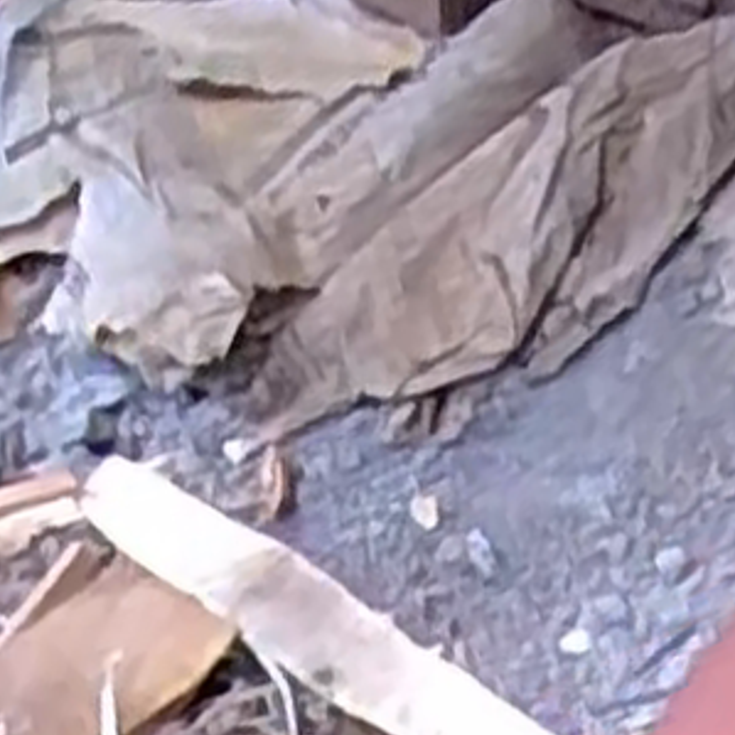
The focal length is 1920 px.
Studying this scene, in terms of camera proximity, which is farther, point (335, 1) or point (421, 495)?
point (335, 1)

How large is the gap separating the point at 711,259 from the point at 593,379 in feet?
0.329

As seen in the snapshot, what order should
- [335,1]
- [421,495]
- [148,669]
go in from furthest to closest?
[335,1], [421,495], [148,669]

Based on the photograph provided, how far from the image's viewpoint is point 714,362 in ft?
3.754

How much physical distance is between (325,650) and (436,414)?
0.183 meters

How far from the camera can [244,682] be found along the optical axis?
43.16 inches

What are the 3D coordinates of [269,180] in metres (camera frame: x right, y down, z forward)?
(-0.066, -0.124, 1.285)

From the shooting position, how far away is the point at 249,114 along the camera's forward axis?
1325 millimetres

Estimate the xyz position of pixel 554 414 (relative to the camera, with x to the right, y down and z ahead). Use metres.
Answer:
(0.114, 0.029, 1.179)

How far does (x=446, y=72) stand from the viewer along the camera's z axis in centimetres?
127.6

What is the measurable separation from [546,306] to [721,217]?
0.384ft

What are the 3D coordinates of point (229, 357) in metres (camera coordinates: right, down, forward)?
(-0.089, -0.006, 1.243)

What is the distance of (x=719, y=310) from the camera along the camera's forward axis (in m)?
1.151

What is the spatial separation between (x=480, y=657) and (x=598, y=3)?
72.1cm

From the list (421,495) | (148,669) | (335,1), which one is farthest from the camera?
(335,1)

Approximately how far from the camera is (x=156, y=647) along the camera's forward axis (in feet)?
3.550

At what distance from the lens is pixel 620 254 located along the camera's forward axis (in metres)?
1.177

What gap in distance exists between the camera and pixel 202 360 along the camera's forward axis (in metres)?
1.245

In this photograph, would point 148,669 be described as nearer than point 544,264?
Yes

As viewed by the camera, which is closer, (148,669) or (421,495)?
(148,669)

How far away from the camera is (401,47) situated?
1323 mm

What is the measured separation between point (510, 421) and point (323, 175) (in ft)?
0.707

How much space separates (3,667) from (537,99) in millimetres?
496
